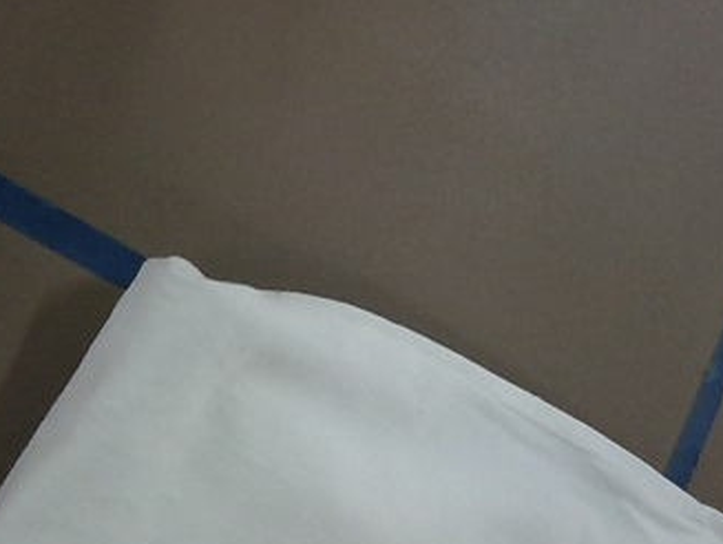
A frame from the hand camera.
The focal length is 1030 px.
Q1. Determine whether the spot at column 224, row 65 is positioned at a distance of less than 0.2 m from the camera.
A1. No

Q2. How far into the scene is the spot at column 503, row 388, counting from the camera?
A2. The spot at column 503, row 388 is at a depth of 0.299 m.

